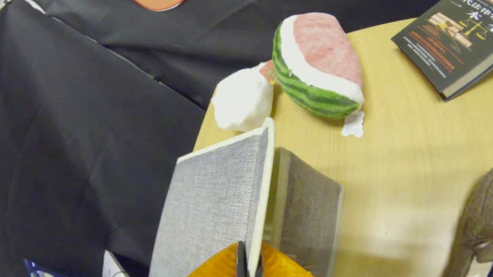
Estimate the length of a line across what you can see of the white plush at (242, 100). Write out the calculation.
True span ≈ 13.5 cm
Edge pixels: (213, 109), (272, 92)
Apparent span = √((272 − 213)² + (109 − 92)²) = 61 px
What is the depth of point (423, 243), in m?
0.183
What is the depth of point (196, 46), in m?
0.691
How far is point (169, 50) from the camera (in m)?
0.722
